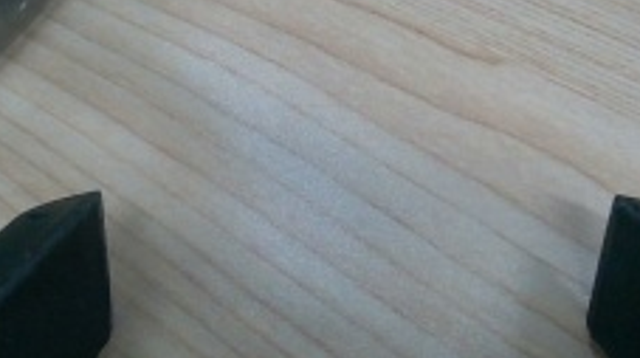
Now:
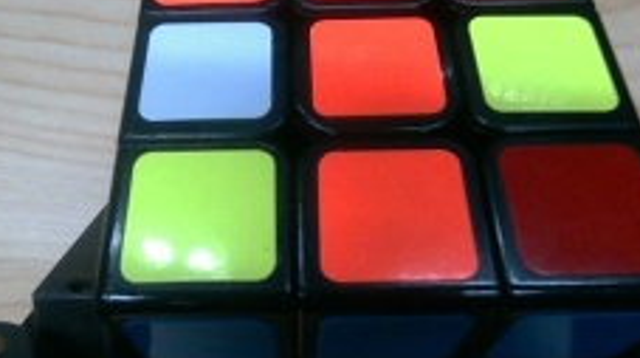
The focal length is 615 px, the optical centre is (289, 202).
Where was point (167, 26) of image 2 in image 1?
moved
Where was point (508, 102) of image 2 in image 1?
moved
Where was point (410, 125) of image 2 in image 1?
moved
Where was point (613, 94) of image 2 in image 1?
moved
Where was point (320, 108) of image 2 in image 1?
moved
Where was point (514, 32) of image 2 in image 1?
out of view
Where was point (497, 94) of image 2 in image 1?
moved
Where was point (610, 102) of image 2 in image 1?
moved
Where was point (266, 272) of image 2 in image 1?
moved
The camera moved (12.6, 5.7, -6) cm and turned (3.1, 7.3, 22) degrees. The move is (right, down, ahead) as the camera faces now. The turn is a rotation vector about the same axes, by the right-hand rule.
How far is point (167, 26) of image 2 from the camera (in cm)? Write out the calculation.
In image 1: it moved, so can't triangulate
Estimated depth ≈ 6.2 cm
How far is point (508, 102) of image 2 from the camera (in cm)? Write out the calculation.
In image 1: it moved, so can't triangulate
Estimated depth ≈ 5.7 cm
